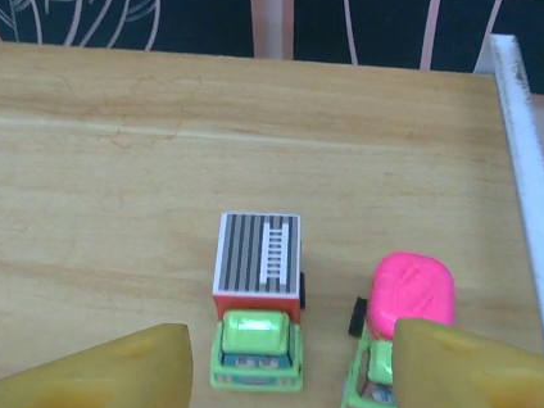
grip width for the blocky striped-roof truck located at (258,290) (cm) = 2.6
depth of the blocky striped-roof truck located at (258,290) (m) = 0.150
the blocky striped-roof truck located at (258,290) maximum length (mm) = 57
